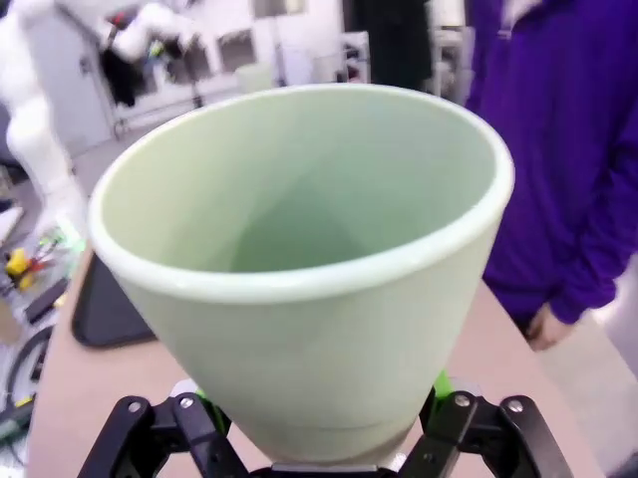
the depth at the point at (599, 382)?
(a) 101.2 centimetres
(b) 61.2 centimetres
a
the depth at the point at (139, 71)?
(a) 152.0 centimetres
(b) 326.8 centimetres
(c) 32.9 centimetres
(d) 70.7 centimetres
b
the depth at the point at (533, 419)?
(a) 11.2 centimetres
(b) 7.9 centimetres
b
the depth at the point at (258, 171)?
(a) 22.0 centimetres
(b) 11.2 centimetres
b
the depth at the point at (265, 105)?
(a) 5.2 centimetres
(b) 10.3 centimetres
b
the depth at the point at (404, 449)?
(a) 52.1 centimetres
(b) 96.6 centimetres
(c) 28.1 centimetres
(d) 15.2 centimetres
c
